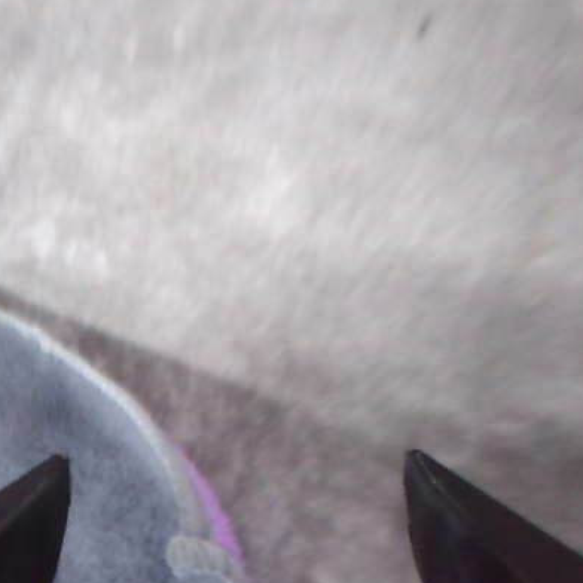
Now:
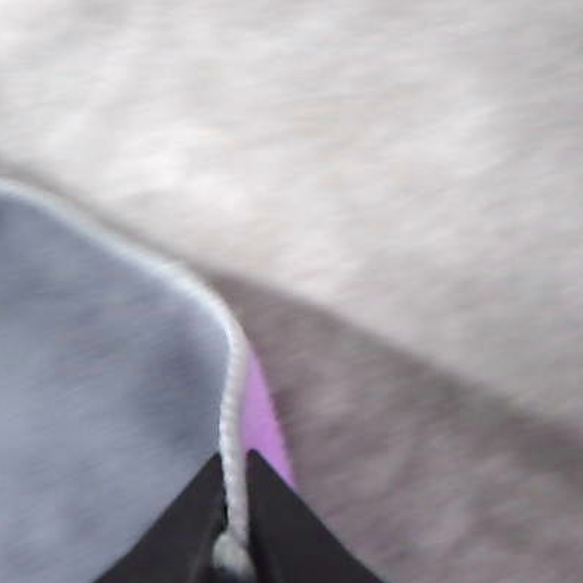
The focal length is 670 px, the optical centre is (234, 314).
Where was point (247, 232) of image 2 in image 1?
[112, 290]
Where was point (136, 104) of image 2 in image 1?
[14, 182]
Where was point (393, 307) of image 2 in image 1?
[228, 345]
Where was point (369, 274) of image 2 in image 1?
[209, 319]
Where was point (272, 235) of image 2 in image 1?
[132, 291]
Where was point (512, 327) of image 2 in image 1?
[314, 354]
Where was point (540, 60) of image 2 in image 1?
[324, 140]
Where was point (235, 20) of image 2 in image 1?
[95, 107]
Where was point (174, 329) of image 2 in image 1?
[54, 379]
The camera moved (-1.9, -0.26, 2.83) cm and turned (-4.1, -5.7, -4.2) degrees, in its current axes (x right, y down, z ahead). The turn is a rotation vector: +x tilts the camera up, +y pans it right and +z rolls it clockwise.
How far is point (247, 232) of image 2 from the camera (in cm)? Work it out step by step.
In image 1: (112, 290)
Lens distortion: small
Corrected for the turn = (112, 290) rotated by (4.1, 5.7, 4.2) degrees = (183, 236)
Disparity in x = 183 - 247 = -64 px
Pixels from centre = 183 - 234 = -51 px
Depth = (focal length × move right - pixels from centre × move ahead) / disparity = (670 × (-1.9) - (-51) × 2.83) / (-64) = (-1273 - (-144.33)) / (-64) = -1128.67 / (-64) = 17.6 cm
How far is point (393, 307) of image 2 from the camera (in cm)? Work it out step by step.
In image 1: (228, 345)
Lens distortion: small
Corrected for the turn = (228, 345) rotated by (4.1, 5.7, 4.2) degrees = (294, 299)
Disparity in x = 294 - 393 = -99 px
Pixels from centre = 294 - 234 = 60 px
Depth = (focal length × move right - pixels from centre × move ahead) / disparity = (670 × (-1.9) - 60 × 2.83) / (-99) = (-1273 - 169.8) / (-99) = -1442.8 / (-99) = 14.6 cm
